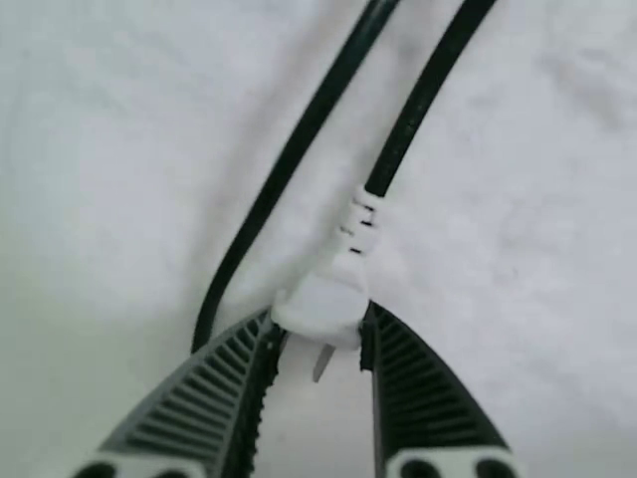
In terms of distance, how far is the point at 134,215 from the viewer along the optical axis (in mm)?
117

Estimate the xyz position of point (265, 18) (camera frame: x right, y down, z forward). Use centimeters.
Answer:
(-0.9, -4.5, 9.6)

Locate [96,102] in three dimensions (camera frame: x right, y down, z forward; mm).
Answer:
(-48, -30, 103)

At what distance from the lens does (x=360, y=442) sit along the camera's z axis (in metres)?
0.17

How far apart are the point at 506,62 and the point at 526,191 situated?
3.4 centimetres

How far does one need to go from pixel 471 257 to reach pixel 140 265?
91 mm

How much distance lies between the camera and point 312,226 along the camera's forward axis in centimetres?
12.1

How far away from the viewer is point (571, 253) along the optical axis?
12.7 cm

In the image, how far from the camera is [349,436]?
16.4cm

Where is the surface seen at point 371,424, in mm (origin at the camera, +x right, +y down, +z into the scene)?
(22, 69, 162)

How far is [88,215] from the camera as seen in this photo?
0.382ft

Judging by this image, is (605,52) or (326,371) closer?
(605,52)

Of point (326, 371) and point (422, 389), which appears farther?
point (326, 371)

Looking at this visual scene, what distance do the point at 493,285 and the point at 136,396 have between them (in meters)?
0.12

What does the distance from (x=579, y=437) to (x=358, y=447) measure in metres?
0.08

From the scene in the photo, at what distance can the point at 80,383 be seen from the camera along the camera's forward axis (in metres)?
0.14

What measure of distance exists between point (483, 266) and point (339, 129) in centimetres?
5.7

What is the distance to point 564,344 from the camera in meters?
0.14

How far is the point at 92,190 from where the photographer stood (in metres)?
0.11

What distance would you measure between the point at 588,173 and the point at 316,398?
0.349 feet

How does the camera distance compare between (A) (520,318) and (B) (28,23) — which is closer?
(B) (28,23)
